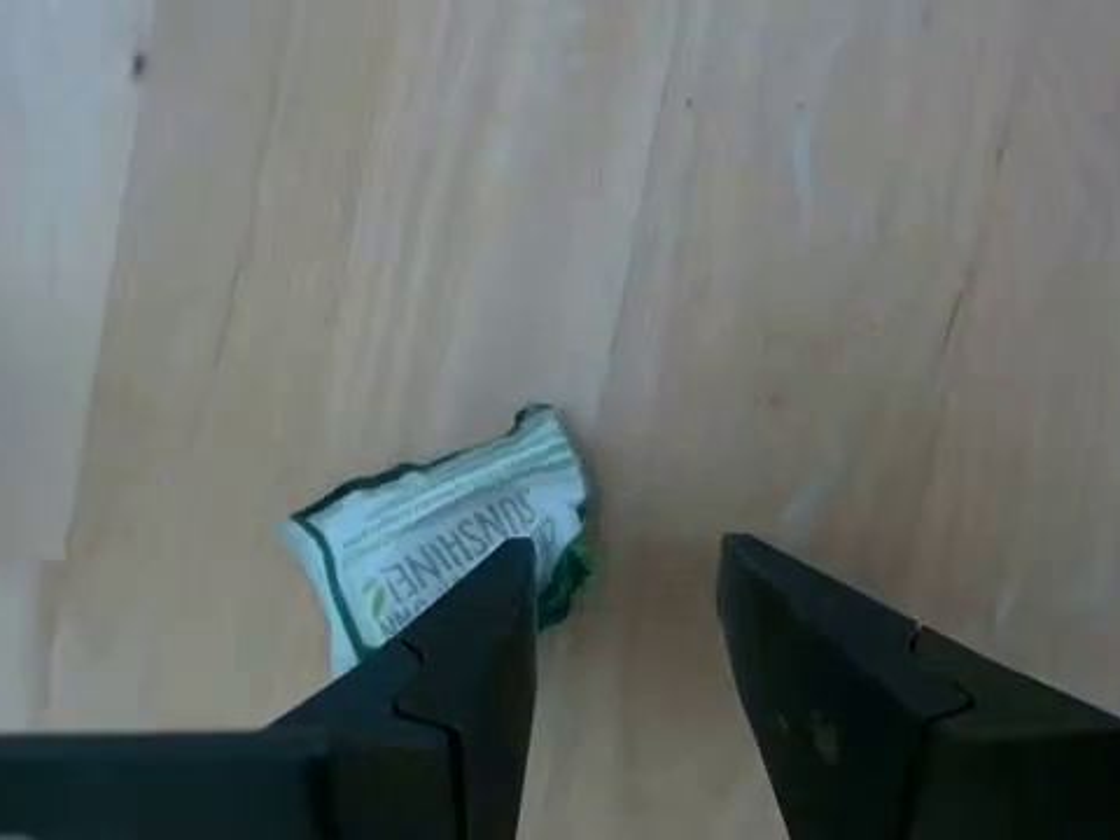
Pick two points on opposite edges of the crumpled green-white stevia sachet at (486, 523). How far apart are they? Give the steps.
Physical span ~ 4.6 cm
Edge pixels: (313, 583), (588, 488)
Span in the image = sqrt((588 - 313)**2 + (583 - 488)**2) = 291 px
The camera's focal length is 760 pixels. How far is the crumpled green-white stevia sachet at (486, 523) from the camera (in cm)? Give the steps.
Distance from the camera = focal length * physical span / span in the image = 760 * 4.6 / 291 = 12.0 cm
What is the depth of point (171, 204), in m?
0.13
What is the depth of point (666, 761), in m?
0.11
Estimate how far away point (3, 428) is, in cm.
13.9
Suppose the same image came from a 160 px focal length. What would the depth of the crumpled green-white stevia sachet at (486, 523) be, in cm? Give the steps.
Distance from the camera = focal length * physical span / span in the image = 160 * 4.6 / 291 = 2.5 cm
